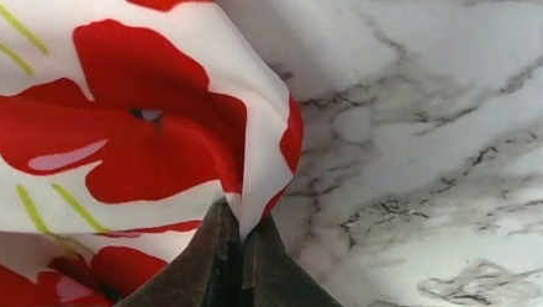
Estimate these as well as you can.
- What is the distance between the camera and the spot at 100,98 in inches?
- Approximately 5.4 inches.
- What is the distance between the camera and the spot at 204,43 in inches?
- Approximately 4.7 inches.
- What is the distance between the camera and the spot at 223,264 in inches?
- Approximately 4.0 inches.
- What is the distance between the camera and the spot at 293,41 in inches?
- Approximately 4.8 inches.
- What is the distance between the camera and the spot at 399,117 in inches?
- Approximately 5.0 inches.
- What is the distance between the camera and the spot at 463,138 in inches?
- Approximately 5.0 inches.
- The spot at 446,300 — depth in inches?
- Approximately 6.4 inches.
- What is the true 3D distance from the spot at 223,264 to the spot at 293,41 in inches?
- Approximately 2.1 inches.
